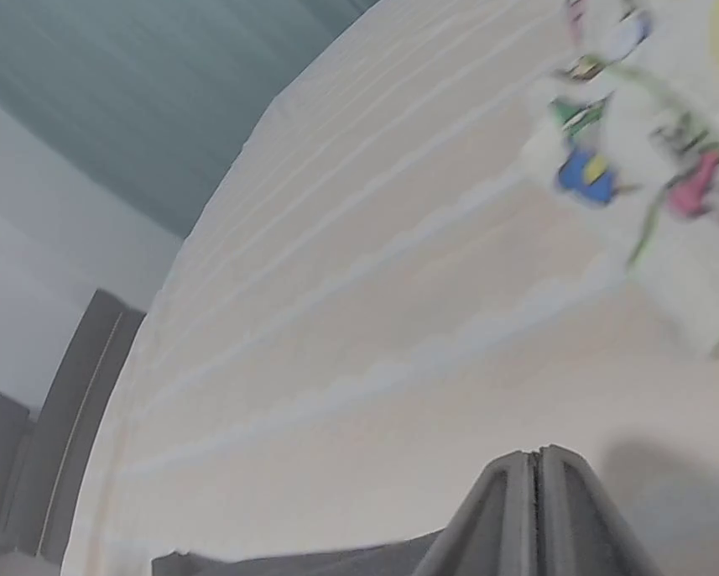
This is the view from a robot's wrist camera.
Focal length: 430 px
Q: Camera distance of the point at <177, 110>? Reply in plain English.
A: The point at <177, 110> lies at roughly 1.818 m from the camera.
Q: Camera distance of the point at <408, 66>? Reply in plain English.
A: The point at <408, 66> lies at roughly 0.414 m from the camera.
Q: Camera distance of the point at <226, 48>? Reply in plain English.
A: The point at <226, 48> lies at roughly 1.552 m from the camera.
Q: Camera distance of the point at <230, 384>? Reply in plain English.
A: The point at <230, 384> lies at roughly 0.338 m from the camera.
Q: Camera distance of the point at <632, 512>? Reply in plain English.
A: The point at <632, 512> lies at roughly 0.087 m from the camera.
